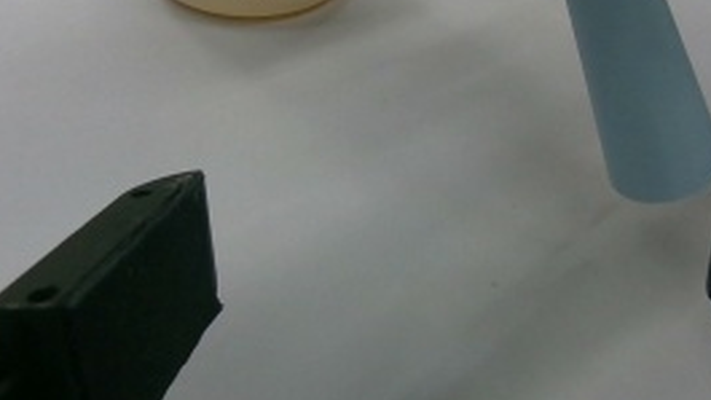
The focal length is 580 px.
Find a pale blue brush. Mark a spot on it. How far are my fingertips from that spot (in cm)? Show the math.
Where the fingertips would meet: pixel (465, 194), depth ≈ 11.4 cm
Pale blue brush: pixel (658, 135), depth ≈ 14.9 cm
Forward = object depth - fingertip depth = 14.9 - 11.4 = 3.5 cm
Right of the fingertips ≈ 5.3 cm
Down from the fingertips ≈ -1.3 cm
Total distance = sqrt(forward^2 + right^2 + down^2) = sqrt(3.5^2 + 5.3^2 + (-1.3)^2) = 6.5 cm
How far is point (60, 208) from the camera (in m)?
0.186
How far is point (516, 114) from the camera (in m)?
0.242
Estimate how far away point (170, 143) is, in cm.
21.1
